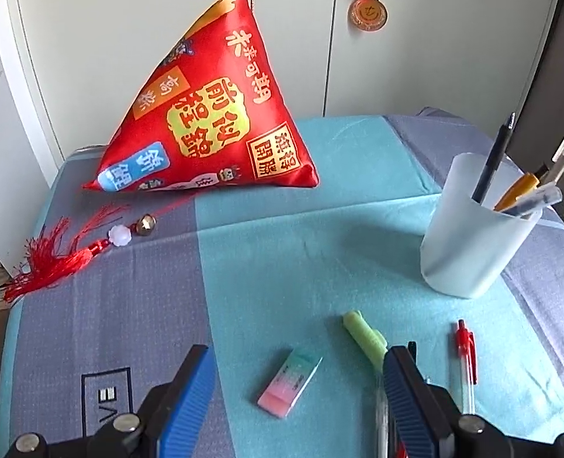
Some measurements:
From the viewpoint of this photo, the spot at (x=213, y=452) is 7 inches away.
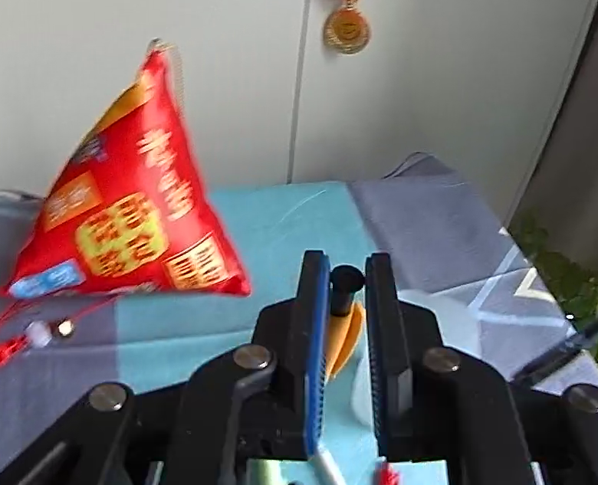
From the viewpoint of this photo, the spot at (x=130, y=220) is 13 inches away.
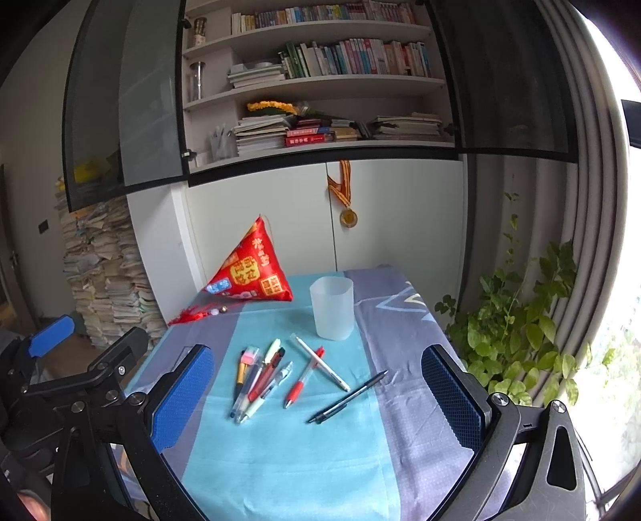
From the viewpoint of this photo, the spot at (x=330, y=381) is 14 inches away.
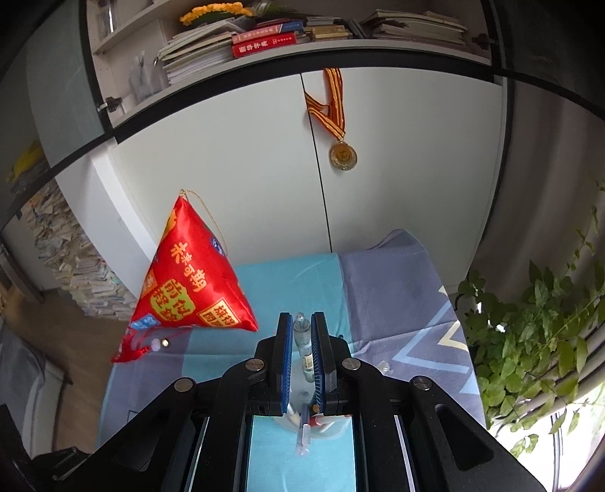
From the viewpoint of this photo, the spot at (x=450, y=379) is 8 inches away.
